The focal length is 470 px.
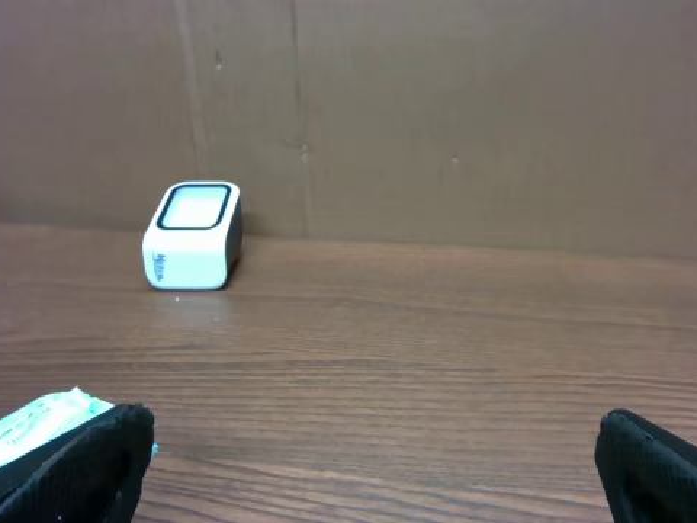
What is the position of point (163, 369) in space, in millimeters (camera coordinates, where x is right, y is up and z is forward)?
(-155, -91, 404)

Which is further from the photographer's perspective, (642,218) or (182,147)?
(182,147)

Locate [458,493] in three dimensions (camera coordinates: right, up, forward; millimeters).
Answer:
(67, -141, 284)

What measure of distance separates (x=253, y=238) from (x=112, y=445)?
0.577 metres

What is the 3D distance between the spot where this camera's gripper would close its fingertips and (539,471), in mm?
252

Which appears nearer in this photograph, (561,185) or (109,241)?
(561,185)

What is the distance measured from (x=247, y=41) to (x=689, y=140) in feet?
1.704

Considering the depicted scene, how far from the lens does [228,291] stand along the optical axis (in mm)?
523

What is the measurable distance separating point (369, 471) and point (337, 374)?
3.97 inches

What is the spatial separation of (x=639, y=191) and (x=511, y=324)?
0.255 meters

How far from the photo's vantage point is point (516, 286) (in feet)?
1.665

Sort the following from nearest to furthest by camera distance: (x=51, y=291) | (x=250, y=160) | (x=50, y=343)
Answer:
1. (x=50, y=343)
2. (x=51, y=291)
3. (x=250, y=160)

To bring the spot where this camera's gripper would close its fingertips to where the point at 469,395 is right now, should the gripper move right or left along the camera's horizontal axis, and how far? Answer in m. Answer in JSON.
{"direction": "right", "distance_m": 0.089}

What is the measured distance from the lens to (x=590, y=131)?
52.1cm

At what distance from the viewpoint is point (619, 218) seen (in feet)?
1.820

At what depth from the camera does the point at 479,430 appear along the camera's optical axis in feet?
1.075

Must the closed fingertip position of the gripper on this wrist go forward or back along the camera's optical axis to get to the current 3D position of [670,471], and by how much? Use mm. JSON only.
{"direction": "back", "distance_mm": 26}

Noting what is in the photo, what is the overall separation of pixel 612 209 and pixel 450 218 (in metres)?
0.194

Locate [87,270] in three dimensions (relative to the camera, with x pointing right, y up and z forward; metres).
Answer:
(-0.311, -0.011, 0.578)

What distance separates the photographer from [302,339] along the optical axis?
17.13 inches

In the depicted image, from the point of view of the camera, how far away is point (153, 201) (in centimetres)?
68.3

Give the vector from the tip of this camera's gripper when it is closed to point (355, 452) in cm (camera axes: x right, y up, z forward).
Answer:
(-0.1, -9.4, 22.2)

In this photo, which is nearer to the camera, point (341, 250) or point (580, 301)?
point (580, 301)

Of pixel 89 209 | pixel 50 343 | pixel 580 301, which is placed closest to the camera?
pixel 50 343

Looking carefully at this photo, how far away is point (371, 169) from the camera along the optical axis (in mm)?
595

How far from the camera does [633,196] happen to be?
54.0cm

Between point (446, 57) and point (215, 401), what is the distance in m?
0.428
